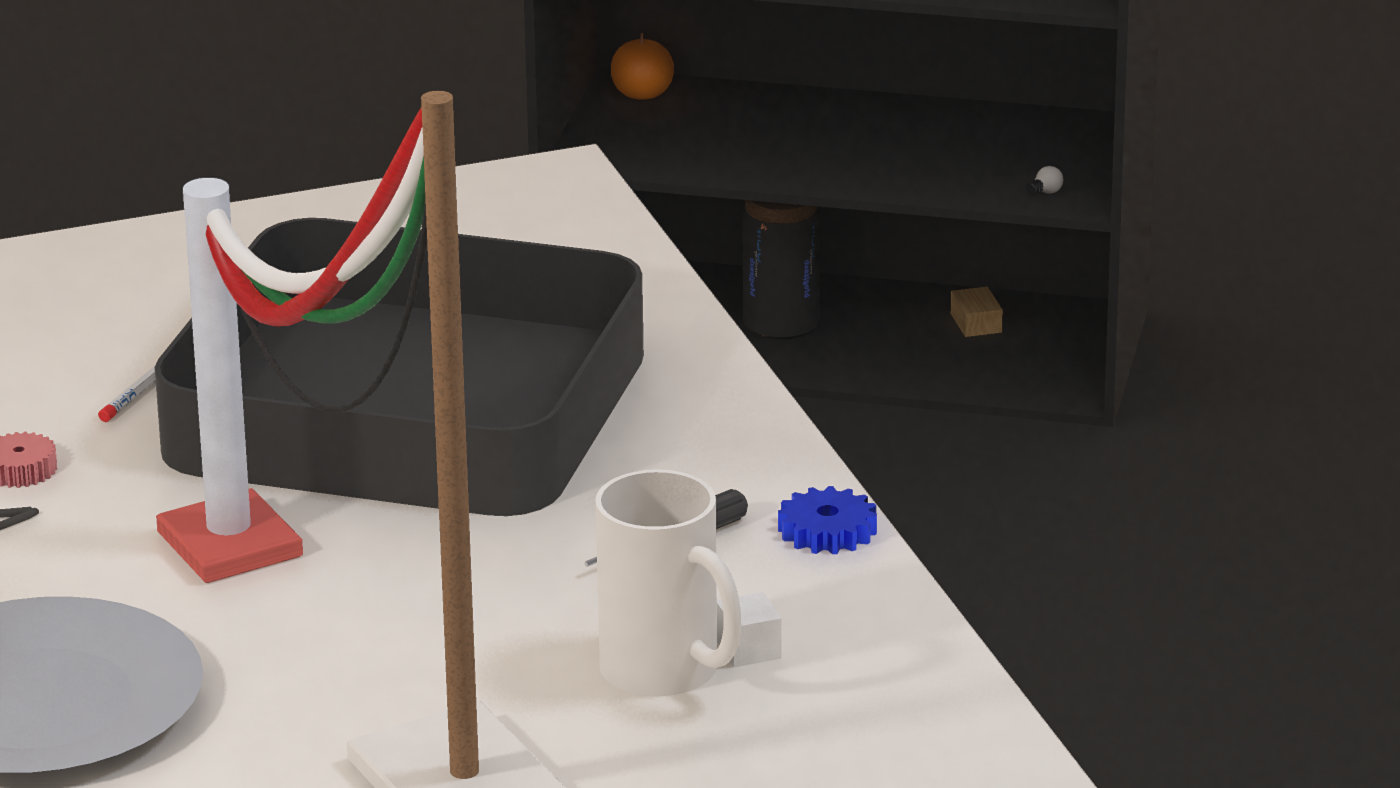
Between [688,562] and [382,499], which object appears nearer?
[688,562]

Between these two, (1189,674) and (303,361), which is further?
(1189,674)

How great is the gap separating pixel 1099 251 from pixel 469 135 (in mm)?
740

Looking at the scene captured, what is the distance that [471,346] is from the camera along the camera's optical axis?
3010mm

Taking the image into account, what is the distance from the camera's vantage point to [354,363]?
9.815ft

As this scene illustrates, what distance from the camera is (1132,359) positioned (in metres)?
4.39

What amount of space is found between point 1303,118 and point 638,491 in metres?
2.33

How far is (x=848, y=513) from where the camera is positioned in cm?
279.7

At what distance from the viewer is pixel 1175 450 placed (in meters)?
4.24

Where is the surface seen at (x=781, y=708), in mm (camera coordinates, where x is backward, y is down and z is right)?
(-2631, 177, 46)

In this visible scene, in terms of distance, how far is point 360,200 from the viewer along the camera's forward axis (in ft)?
10.52

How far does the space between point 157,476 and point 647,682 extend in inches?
15.68

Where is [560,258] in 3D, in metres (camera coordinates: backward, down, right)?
(-3.011, -0.087, -0.090)

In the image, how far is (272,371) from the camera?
2983 millimetres

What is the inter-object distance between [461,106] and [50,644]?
2.27 m

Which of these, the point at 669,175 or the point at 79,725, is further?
the point at 669,175

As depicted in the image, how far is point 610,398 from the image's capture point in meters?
2.93
